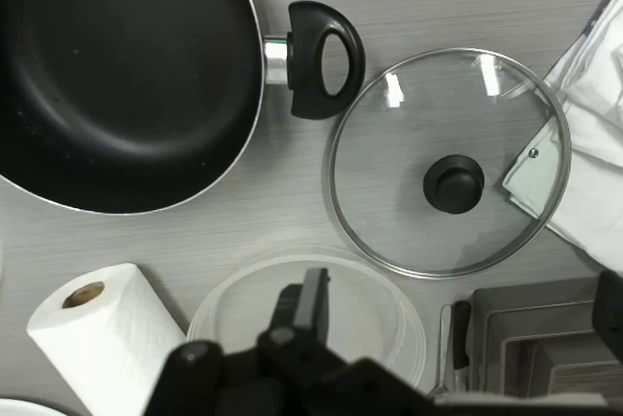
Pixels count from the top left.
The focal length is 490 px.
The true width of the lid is 249 mm.
